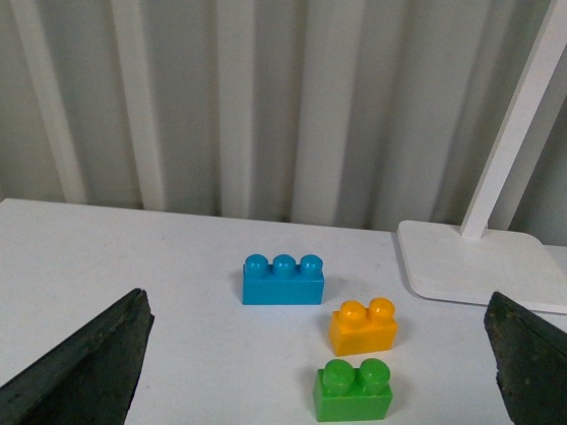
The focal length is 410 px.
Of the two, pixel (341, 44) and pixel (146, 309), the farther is pixel (341, 44).
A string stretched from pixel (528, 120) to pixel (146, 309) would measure 55.1 cm.
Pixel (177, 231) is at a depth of 62.4 cm.
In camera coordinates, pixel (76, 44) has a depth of 59.9 cm.
